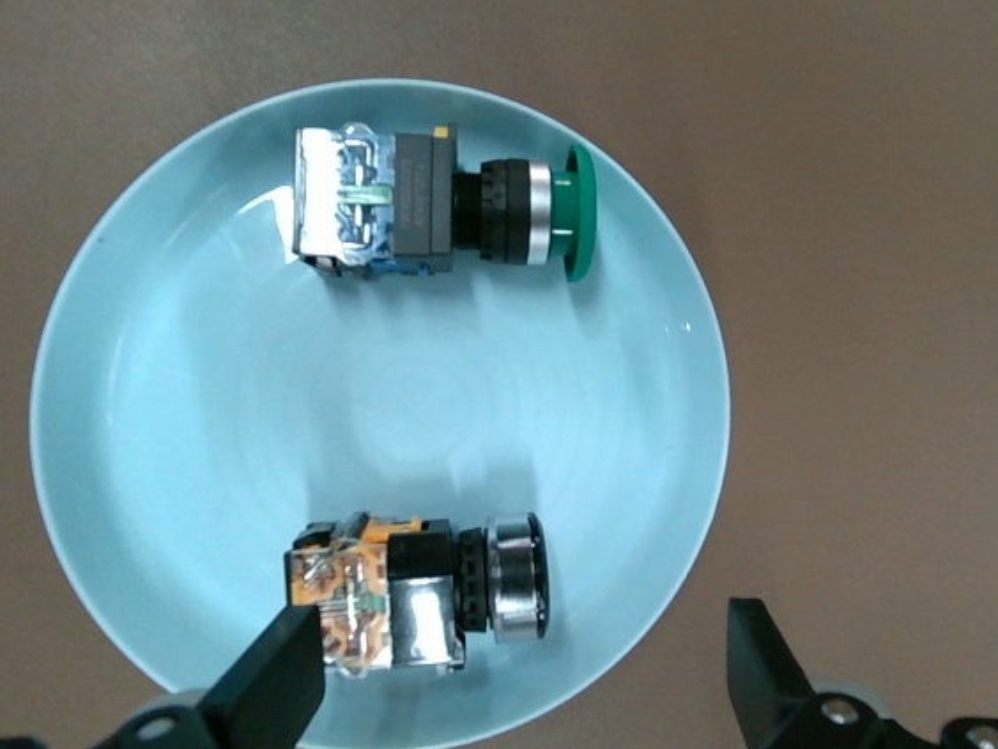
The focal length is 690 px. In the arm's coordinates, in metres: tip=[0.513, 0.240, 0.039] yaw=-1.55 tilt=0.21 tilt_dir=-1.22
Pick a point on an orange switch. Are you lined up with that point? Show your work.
Orange switch: pixel (416, 594)
Where the gripper would land: (519, 589)
Gap right in the picture: about -0.026 m
Gap up in the picture: about 0.002 m
Picture right, in the arm's axes = (cos(yaw), sin(yaw)) = (cos(-1.55), sin(-1.55)) = (0.021, -1.000)
Picture up, in the arm's axes = (-sin(yaw), cos(yaw)) = (1.000, 0.021)
Move = gap right * picture right + gap up * picture up = -0.026 * (0.021, -1.000) + 0.002 * (1.000, 0.021) = (0.001, 0.026) m
New position = tip + move = (0.513, 0.240) + (0.001, 0.026) = (0.514, 0.266) m
Distance to move = sqrt(0.001^2 + 0.026^2) = 0.026 m
Lined up (within 0.02 m)? 0.026 >= 0.02, so no
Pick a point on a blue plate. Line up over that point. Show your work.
Blue plate: pixel (161, 422)
Where the gripper would land: (519, 589)
Gap right in the picture: about -0.095 m
Gap up in the picture: about 0.046 m
Picture right, in the arm's axes = (cos(yaw), sin(yaw)) = (cos(-1.55), sin(-1.55)) = (0.021, -1.000)
Picture up, in the arm's axes = (-sin(yaw), cos(yaw)) = (1.000, 0.021)
Move = gap right * picture right + gap up * picture up = -0.095 * (0.021, -1.000) + 0.046 * (1.000, 0.021) = (0.044, 0.096) m
New position = tip + move = (0.513, 0.240) + (0.044, 0.096) = (0.557, 0.336) m
Distance to move = sqrt(0.044^2 + 0.096^2) = 0.106 m
Lined up before moving (within 0.02 m)? 0.106 >= 0.02, so no
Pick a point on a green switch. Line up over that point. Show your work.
Green switch: pixel (445, 206)
Where the gripper would land: (519, 589)
Gap right in the picture: about -0.017 m
Gap up in the picture: about 0.102 m
Picture right, in the arm's axes = (cos(yaw), sin(yaw)) = (cos(-1.55), sin(-1.55)) = (0.021, -1.000)
Picture up, in the arm's axes = (-sin(yaw), cos(yaw)) = (1.000, 0.021)
Move = gap right * picture right + gap up * picture up = -0.017 * (0.021, -1.000) + 0.102 * (1.000, 0.021) = (0.102, 0.019) m
New position = tip + move = (0.513, 0.240) + (0.102, 0.019) = (0.615, 0.259) m
Distance to move = sqrt(0.102^2 + 0.019^2) = 0.104 m
Lined up before moving (within 0.02 m)? 0.104 >= 0.02, so no
